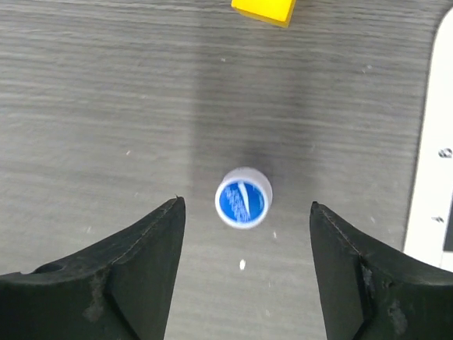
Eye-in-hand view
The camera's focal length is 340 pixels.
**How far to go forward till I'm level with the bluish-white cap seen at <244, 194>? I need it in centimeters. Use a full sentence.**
The remaining forward travel before the fingers are even with the bluish-white cap seen at <244, 194> is 2.2 cm.

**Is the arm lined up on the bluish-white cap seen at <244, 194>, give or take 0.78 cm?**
No.

